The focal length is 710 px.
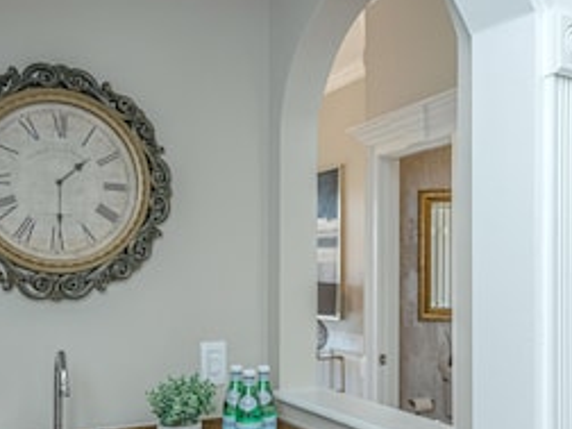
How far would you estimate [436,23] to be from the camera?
315 cm

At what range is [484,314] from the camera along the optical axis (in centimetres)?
125

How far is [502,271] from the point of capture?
3.97ft

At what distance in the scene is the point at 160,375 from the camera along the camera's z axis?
6.44 ft

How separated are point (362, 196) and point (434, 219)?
2.21ft

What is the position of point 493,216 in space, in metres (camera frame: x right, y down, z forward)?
(0.37, 0.01, 1.24)

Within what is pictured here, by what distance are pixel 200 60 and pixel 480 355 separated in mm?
1230

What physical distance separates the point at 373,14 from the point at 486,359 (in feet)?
8.81

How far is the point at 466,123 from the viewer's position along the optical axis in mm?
1364

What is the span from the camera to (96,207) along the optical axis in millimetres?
1893

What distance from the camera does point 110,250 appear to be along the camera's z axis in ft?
6.22

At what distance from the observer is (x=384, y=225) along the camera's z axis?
373cm

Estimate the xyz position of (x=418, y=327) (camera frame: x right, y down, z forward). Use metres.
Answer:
(0.72, 0.61, 3.74)

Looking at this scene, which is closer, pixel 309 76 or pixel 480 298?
pixel 480 298

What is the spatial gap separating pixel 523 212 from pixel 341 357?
136 inches

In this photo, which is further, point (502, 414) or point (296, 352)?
point (296, 352)

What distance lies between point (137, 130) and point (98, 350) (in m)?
0.59

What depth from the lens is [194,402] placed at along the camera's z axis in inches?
70.6

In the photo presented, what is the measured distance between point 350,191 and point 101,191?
9.26ft

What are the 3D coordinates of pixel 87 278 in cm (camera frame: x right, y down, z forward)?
(-51, 17, 187)

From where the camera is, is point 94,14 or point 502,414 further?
point 94,14
